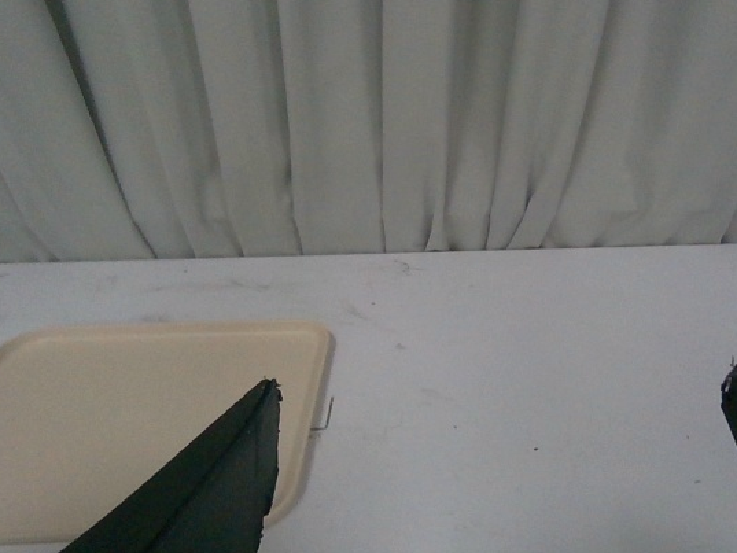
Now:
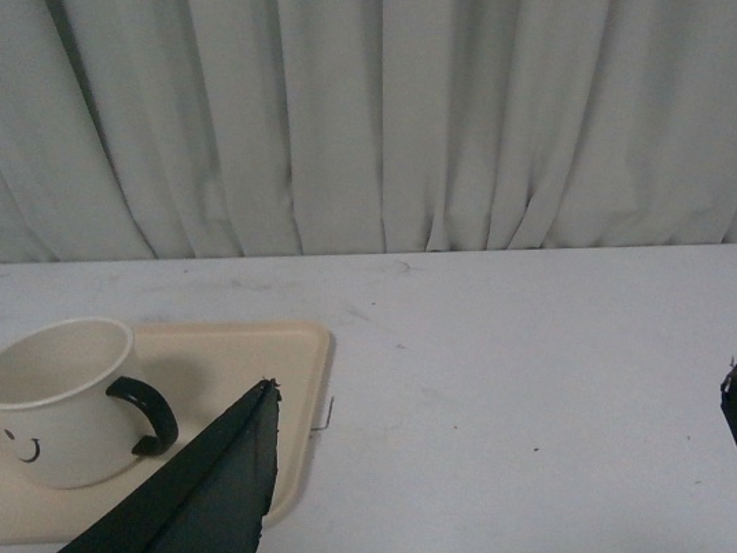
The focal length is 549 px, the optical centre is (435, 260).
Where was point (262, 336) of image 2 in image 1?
[262, 336]
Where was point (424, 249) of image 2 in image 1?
[424, 248]
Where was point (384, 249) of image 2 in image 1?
[384, 248]
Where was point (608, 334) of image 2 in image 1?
[608, 333]
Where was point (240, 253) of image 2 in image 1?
[240, 252]
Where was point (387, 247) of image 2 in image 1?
[387, 247]
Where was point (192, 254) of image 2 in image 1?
[192, 254]
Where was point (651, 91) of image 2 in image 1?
[650, 91]
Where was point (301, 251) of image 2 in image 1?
[300, 251]
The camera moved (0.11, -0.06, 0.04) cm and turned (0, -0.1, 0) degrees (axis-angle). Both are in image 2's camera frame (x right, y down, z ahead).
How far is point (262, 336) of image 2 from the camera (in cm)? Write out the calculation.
Match in image 1: (262, 336)
Lens distortion: small
Without the rotation = (262, 336) rotated by (0, 0.1, 0) degrees = (263, 336)
Disparity in x = 263 - 262 = 1 px, too small to triangulate
Depth ~ 52.9 cm
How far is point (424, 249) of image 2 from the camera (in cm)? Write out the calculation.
Match in image 1: (424, 248)
Lens distortion: small
Without the rotation = (424, 248) rotated by (0, 0.1, 0) degrees = (425, 248)
Disparity in x = 425 - 424 = 1 px, too small to triangulate
Depth ~ 66.6 cm
